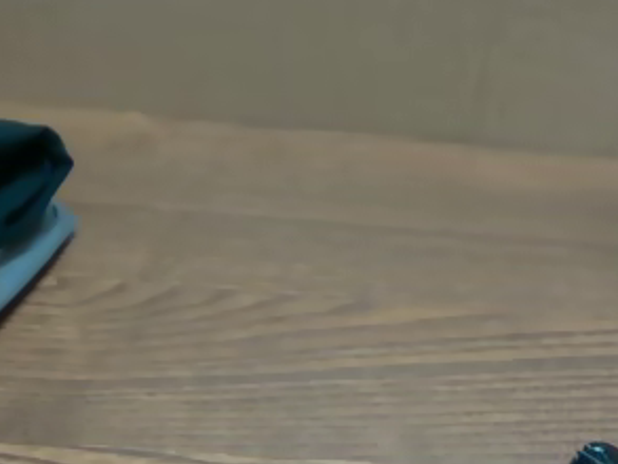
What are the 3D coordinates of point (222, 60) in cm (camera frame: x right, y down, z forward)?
(-7.6, -14.9, 58.9)

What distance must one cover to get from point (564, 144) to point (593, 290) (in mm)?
236

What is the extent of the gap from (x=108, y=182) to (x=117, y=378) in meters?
0.20

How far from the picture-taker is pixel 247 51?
1.929ft

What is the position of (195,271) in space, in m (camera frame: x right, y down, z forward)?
(-0.071, 0.024, 0.418)

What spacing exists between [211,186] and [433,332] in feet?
0.66

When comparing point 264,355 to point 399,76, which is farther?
point 399,76

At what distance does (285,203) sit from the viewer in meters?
0.50

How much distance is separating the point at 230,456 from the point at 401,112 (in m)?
0.41

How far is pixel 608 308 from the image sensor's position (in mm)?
451

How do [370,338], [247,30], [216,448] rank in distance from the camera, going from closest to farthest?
[216,448]
[370,338]
[247,30]

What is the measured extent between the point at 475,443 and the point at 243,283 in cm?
15.9

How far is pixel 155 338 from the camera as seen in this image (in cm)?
36.1

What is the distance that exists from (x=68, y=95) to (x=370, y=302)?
1.137 feet

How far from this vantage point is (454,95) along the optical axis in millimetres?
628

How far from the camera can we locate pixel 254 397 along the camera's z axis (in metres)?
0.34

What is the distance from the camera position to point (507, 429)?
34.7 centimetres

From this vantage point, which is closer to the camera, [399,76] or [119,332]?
[119,332]

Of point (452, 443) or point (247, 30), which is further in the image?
point (247, 30)

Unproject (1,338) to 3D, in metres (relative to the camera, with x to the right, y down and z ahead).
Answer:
(-0.159, 0.055, 0.341)

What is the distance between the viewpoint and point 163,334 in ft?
1.20

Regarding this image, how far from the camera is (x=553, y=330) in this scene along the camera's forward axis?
422 millimetres

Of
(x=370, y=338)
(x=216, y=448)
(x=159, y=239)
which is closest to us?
(x=216, y=448)
